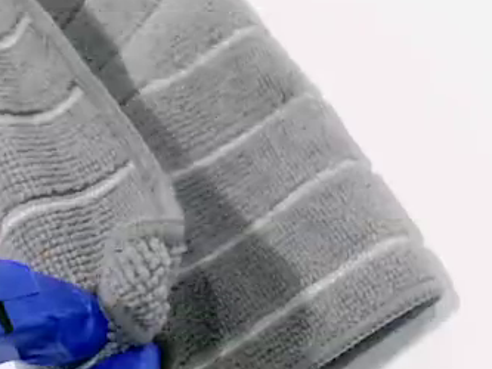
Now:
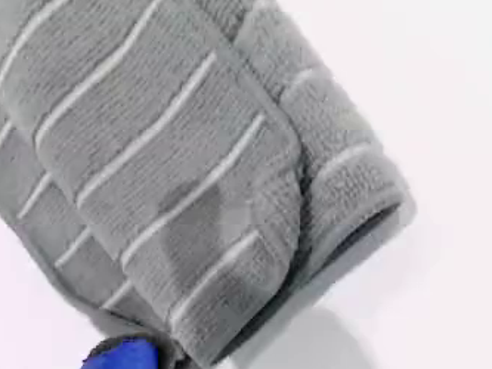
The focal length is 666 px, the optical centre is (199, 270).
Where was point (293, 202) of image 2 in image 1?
moved
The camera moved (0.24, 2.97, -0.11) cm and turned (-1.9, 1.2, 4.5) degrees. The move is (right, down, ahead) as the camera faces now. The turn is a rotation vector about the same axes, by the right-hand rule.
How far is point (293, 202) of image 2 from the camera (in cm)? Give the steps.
Same point in image 1: it moved, so can't triangulate
Depth ≈ 18.4 cm
